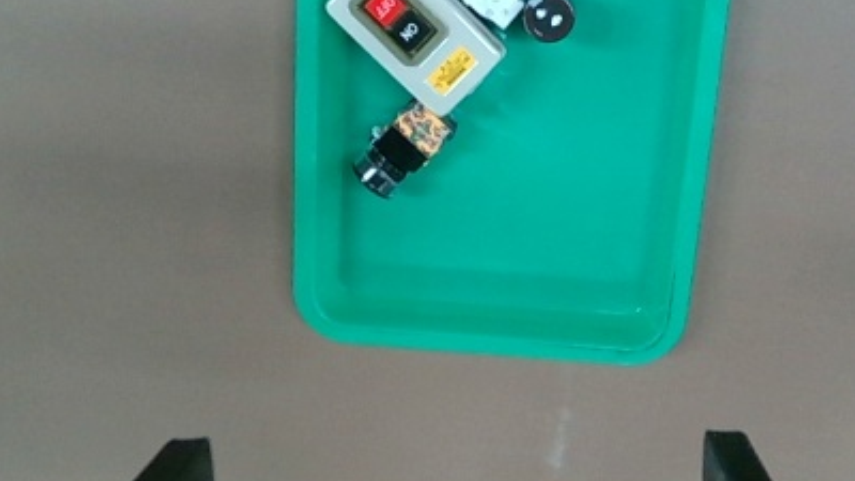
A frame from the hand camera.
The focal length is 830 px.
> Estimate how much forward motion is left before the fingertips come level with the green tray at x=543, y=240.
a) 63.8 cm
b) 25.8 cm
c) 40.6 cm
c
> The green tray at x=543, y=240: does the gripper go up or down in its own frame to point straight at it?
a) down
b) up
a
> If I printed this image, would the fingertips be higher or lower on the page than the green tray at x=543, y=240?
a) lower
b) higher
a
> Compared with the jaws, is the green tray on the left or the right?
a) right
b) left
a
